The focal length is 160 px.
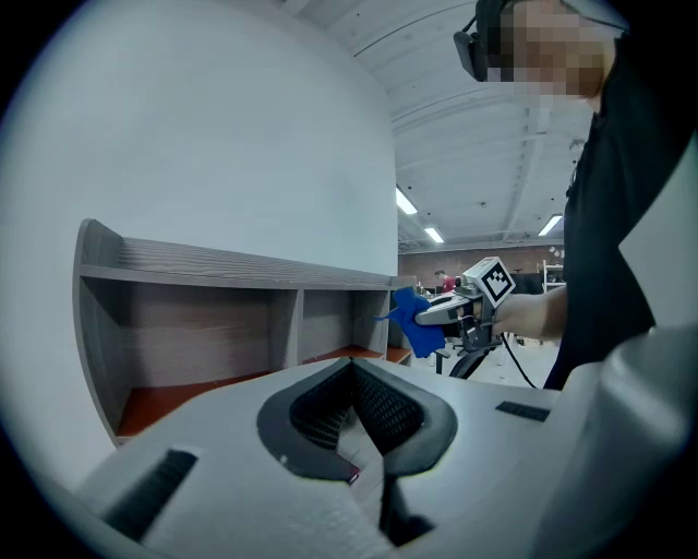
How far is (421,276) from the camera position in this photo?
5.080 meters

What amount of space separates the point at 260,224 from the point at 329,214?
0.747 ft

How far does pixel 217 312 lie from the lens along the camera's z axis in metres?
0.268

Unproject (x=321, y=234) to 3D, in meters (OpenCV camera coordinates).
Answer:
(-0.080, -0.126, 0.469)

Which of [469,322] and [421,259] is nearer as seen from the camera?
[469,322]

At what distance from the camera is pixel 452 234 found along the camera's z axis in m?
4.072

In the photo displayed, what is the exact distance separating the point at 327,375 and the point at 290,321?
216mm

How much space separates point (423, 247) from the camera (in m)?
4.875

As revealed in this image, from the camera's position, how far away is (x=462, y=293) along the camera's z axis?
10.86 inches

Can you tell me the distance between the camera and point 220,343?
0.268 meters

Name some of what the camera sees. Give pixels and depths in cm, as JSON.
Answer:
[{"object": "cloth", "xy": [410, 324], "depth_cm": 28.9}]

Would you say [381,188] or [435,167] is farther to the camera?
[435,167]

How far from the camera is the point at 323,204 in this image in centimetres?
47.4

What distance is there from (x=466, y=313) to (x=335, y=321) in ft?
1.214

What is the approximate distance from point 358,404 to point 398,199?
239.5 centimetres

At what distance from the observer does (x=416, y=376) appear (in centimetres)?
8.0

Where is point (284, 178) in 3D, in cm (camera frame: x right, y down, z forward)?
(-16.7, -25.6, 37.3)

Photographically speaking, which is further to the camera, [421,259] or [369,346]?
[421,259]
